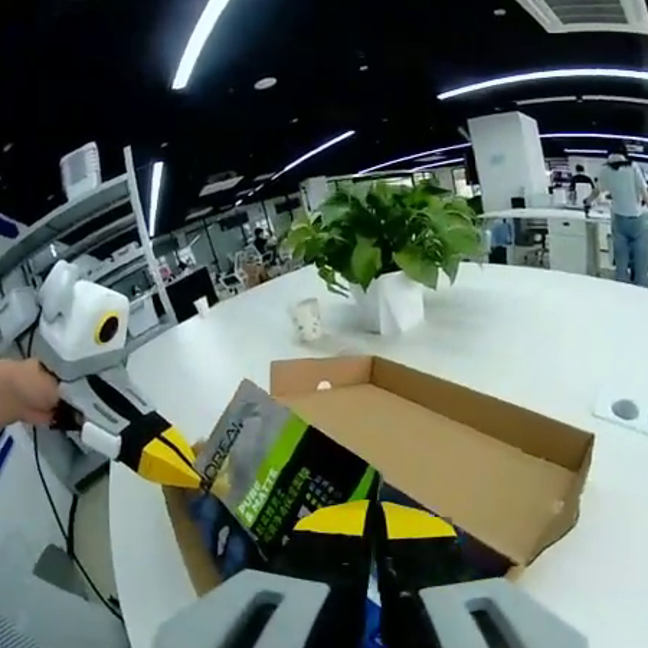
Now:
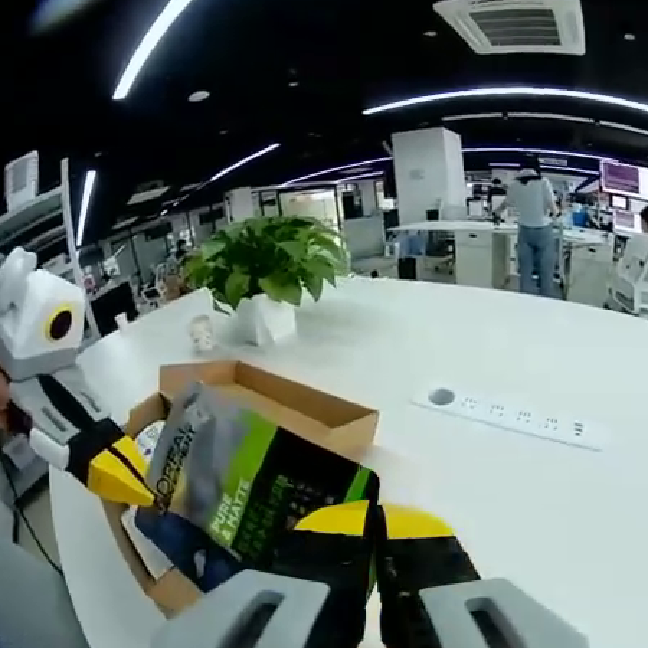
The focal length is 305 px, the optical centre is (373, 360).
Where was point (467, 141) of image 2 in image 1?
[543, 127]
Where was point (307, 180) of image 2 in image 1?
[383, 169]
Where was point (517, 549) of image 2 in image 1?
out of view
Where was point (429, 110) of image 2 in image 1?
[503, 93]
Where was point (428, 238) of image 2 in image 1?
[515, 226]
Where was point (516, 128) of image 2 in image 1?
[589, 113]
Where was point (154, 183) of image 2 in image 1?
[227, 174]
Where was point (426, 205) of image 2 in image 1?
[510, 192]
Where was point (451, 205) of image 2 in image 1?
[535, 192]
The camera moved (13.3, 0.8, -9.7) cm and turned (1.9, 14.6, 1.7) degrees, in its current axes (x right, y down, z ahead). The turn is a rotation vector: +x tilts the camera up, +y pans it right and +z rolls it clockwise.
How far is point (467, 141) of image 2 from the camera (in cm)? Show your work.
Same point in image 1: (543, 127)
Lens distortion: too large to triangulate
Depth by eye ≈ 475.8 cm
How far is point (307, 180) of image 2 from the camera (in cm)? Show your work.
Same point in image 1: (383, 169)
Lens distortion: too large to triangulate
Depth by eye ≈ 536.3 cm
